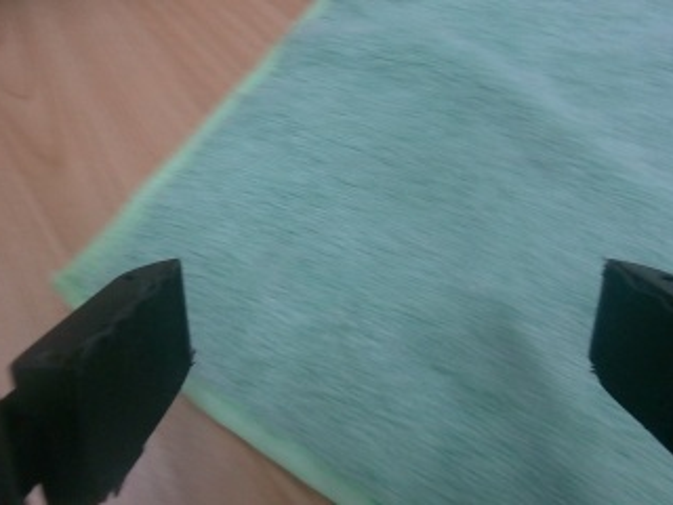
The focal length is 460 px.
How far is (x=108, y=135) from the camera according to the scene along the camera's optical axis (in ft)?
0.569

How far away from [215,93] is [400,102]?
72mm

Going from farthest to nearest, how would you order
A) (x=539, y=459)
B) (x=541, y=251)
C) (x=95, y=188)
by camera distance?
1. (x=95, y=188)
2. (x=541, y=251)
3. (x=539, y=459)

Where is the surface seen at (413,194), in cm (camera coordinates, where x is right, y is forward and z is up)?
(2.6, 15.1, 1.9)

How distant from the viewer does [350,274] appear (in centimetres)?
14.1

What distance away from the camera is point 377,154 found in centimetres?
15.9

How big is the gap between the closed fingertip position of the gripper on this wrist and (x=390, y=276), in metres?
0.028

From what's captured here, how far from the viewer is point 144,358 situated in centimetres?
7.5

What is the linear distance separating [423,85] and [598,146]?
65 millimetres

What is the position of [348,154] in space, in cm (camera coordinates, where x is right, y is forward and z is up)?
(0.4, 16.0, 3.4)

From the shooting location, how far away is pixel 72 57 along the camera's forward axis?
194 millimetres

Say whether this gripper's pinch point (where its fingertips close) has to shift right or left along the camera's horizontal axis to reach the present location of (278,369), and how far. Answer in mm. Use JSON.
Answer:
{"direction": "left", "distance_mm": 28}

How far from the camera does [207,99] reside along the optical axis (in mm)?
177

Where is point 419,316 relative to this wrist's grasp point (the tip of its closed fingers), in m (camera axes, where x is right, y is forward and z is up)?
(0.013, 0.021, -0.010)

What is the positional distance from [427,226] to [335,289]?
3.6cm

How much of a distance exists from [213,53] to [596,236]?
16.0cm

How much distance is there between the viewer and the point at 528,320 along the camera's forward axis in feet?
0.426

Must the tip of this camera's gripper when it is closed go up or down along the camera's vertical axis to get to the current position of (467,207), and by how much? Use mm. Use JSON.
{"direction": "up", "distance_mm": 23}

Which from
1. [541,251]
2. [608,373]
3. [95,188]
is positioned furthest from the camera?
[95,188]

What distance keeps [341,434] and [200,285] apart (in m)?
0.062

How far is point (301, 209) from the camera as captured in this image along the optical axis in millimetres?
152

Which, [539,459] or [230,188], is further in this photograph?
[230,188]

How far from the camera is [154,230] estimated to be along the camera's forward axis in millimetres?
154

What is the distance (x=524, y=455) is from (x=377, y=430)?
0.125ft

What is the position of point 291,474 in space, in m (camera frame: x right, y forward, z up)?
(-0.012, 0.118, -0.058)

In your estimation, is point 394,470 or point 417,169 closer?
point 394,470

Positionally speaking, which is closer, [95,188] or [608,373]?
[608,373]
